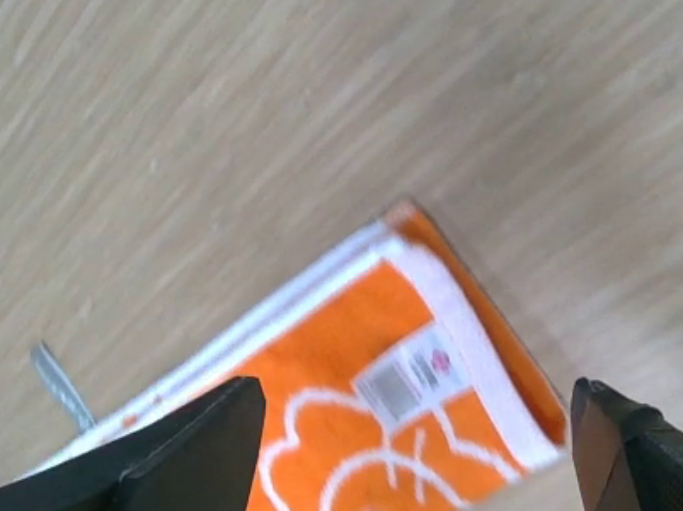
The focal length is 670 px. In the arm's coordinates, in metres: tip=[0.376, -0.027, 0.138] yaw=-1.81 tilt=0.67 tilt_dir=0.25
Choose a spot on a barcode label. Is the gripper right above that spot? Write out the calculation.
Barcode label: at (416, 375)
Going straight down, the gripper lands at: (531, 277)
Offset right in the image ≈ -0.046 m
Offset up in the image ≈ -0.046 m
Image right, in the arm's axes = (cos(yaw), sin(yaw)) = (cos(-1.81), sin(-1.81)) = (-0.237, -0.972)
Image up, in the arm's axes = (-sin(yaw), cos(yaw)) = (0.972, -0.237)
Move = offset right × image right + offset up × image up = -0.046 × (-0.237, -0.972) + (-0.046) × (0.972, -0.237) = (-0.034, 0.056) m
Goal = tip + move = (0.376, -0.027) + (-0.034, 0.056) = (0.342, 0.029) m
Length of the move = √((-0.034)² + 0.056²) = 0.066 m
Lined up (within 0.02 m)? 0.066 ≥ 0.02, so no
